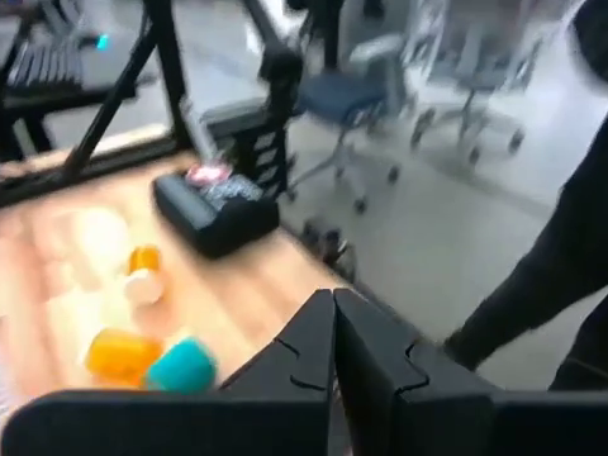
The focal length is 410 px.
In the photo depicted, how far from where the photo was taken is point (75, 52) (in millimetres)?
1233

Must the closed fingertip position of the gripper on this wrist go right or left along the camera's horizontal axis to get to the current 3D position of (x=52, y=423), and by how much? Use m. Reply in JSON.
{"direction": "left", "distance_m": 0.029}

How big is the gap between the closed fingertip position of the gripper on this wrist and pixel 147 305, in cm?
43.4

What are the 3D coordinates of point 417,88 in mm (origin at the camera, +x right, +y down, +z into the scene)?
(875, -1084, 3195)

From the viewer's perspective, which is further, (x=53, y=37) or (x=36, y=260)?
(x=53, y=37)

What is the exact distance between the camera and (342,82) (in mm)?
2133

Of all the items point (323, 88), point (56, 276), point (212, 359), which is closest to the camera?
point (212, 359)

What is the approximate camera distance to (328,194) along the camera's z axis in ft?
7.512

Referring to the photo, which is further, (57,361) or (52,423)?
(57,361)

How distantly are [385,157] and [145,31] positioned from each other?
6.832ft

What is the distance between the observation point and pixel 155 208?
2.112 ft

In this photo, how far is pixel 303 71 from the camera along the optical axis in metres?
0.916

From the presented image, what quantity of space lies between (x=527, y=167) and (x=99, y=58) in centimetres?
233.5

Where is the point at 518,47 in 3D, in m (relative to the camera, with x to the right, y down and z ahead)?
(1.306, -1.100, 2.512)

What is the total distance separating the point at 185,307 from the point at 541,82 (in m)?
4.089

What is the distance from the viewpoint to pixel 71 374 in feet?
1.323

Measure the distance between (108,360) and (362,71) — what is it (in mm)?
2000

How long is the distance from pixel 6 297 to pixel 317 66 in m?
2.076

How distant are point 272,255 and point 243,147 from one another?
1.364 ft

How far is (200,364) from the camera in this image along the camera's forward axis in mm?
378

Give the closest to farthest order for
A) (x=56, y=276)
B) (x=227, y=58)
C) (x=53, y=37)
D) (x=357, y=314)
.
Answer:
(x=357, y=314), (x=56, y=276), (x=53, y=37), (x=227, y=58)

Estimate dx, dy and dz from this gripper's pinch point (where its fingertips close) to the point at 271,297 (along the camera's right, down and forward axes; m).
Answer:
(-0.047, 0.063, 0.383)

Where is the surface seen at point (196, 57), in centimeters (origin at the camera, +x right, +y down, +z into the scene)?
(-101.8, -161.5, 386.5)

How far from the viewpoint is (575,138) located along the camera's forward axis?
2766 mm

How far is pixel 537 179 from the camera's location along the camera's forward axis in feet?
7.831

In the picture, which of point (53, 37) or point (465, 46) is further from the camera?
point (465, 46)

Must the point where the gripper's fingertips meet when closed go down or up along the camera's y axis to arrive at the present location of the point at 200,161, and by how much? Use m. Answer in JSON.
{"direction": "up", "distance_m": 0.148}
